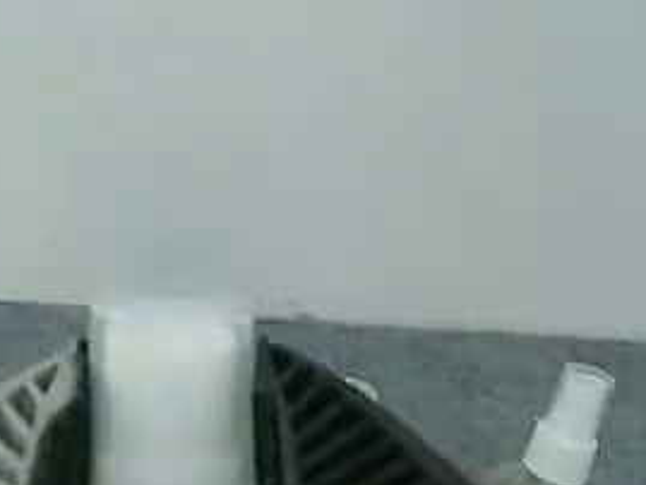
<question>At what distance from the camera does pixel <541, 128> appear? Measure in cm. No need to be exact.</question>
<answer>around 57cm</answer>
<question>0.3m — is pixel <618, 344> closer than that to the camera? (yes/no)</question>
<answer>no</answer>
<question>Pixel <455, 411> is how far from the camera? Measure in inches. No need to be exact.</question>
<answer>around 23in</answer>
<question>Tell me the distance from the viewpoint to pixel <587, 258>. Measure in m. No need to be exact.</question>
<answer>around 0.62m</answer>
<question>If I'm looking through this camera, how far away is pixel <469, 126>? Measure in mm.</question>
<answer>around 558mm</answer>
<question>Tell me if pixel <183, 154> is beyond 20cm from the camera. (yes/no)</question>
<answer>yes</answer>
